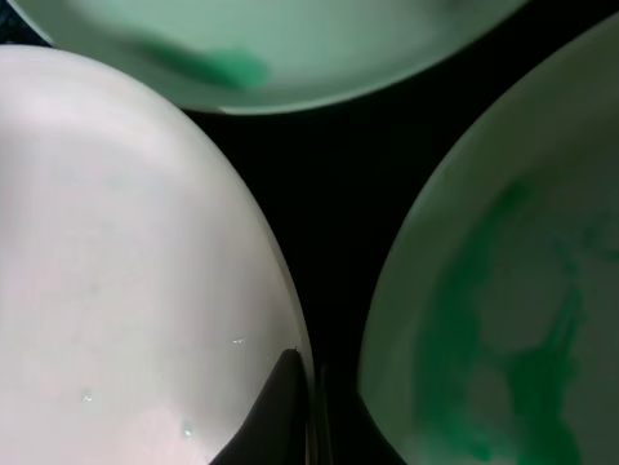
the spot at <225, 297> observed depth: 11.0 cm
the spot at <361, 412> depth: 6.6 cm
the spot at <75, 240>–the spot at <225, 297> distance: 5.3 cm
